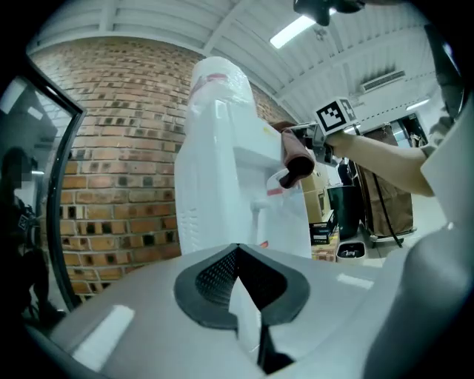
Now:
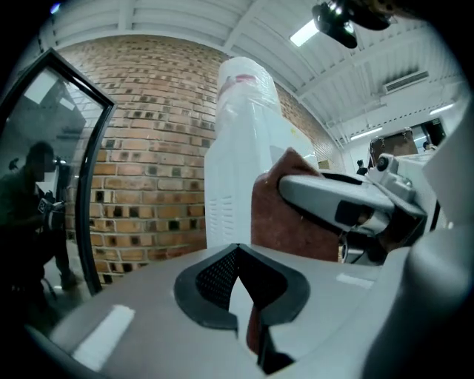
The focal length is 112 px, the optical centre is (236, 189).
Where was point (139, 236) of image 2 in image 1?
[114, 254]
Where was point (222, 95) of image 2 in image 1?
[193, 96]
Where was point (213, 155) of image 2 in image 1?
[181, 161]
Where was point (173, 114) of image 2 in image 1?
[145, 119]
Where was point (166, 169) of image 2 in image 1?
[137, 178]
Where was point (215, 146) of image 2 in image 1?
[182, 151]
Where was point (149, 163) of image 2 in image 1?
[119, 174]
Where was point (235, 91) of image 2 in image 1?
[204, 90]
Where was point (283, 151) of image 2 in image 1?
[253, 152]
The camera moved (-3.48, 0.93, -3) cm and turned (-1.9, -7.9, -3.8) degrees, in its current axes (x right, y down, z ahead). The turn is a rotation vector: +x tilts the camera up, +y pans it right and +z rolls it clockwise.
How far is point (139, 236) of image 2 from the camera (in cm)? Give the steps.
Same point in image 1: (114, 254)
Lens distortion: too large to triangulate
Depth by eye ≈ 35.4 cm
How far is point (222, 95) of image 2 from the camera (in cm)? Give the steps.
Same point in image 1: (193, 96)
Lens distortion: too large to triangulate
Depth by eye ≈ 34.3 cm
